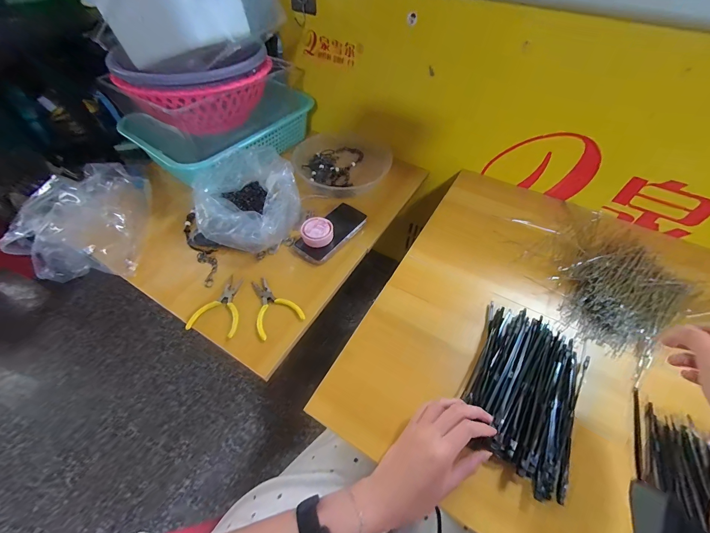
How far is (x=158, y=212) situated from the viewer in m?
0.660

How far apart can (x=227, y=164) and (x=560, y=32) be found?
2.310 ft

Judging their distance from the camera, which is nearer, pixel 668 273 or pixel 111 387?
pixel 668 273

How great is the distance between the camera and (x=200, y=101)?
57.2 cm

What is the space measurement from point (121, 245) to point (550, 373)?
747 mm

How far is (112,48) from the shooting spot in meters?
0.565

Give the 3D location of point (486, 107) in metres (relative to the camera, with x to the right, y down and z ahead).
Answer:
(0.290, -0.350, 0.681)

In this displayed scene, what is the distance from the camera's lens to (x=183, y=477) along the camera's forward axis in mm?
776

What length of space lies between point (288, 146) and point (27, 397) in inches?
41.01

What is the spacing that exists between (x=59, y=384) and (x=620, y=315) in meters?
1.372

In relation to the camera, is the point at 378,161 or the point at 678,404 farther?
the point at 378,161

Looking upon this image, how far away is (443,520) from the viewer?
15.09 inches

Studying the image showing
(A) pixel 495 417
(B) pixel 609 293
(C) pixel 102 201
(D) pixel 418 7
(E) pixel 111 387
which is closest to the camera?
(A) pixel 495 417

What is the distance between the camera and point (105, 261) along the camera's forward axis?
1.929 feet

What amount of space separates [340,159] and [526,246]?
46.1 cm

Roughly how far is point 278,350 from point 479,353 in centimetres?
29.4

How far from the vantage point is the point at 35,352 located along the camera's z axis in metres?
0.949

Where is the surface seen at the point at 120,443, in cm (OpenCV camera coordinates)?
(-62.3, 47.0, 82.3)

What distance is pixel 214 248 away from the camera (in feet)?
1.956

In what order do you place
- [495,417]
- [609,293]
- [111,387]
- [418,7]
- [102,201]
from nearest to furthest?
[495,417] < [609,293] < [418,7] < [102,201] < [111,387]

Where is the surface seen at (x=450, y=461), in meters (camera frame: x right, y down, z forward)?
(0.095, 0.193, 0.306)

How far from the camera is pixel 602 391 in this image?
15.74 inches
